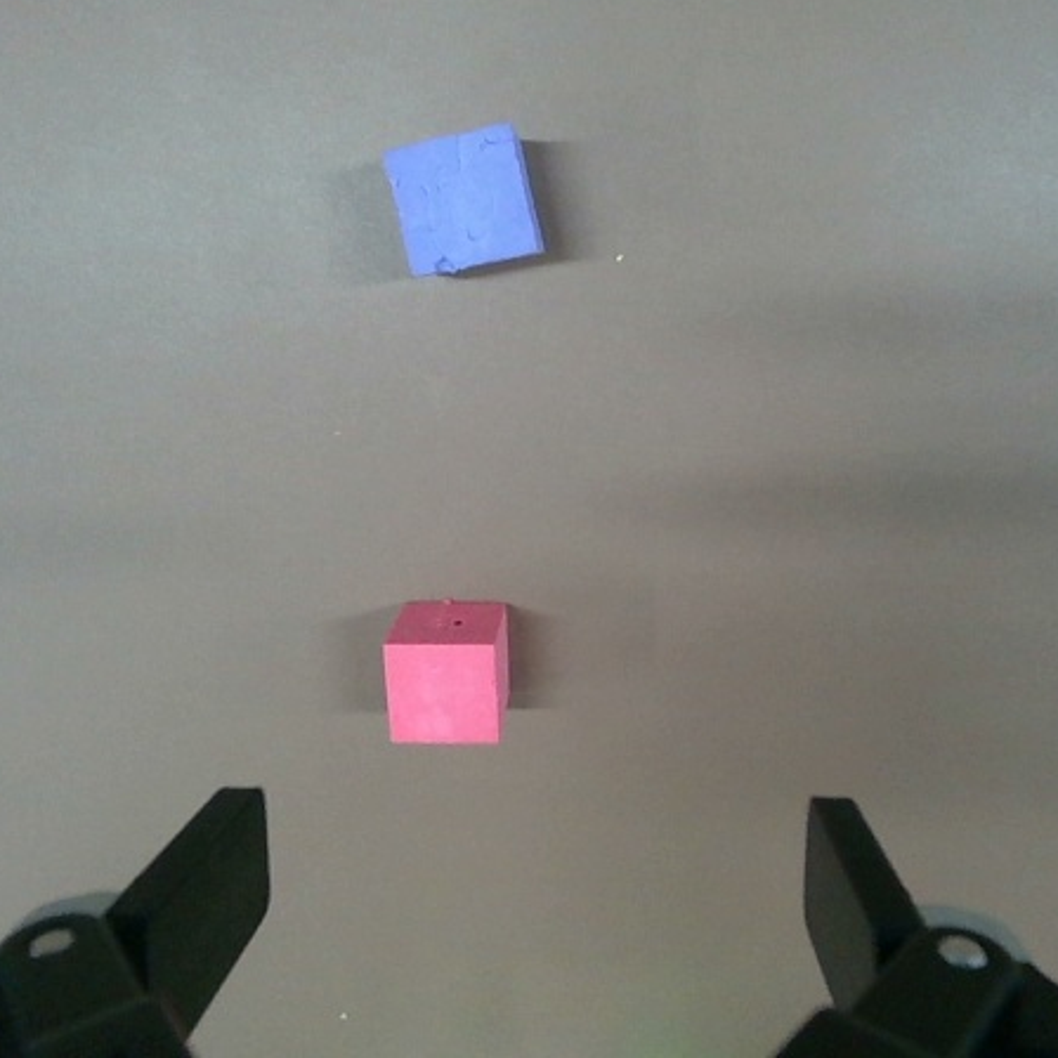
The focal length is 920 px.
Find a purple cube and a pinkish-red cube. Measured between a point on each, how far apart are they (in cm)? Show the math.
Purple cube: at (459, 185), depth ~ 42.5 cm
Pinkish-red cube: at (449, 645), depth ~ 48.6 cm
Offset across the image ~ 22.4 cm
Depth offset = 48.6 - 42.5 = 6.1 cm
Straight-line distance = sqrt(offset across the image**2 + depth offset**2) = sqrt(22.4**2 + 6.1**2) = 23.2 cm
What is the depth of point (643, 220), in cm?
48.4
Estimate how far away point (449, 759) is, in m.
0.57
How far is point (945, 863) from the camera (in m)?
0.59
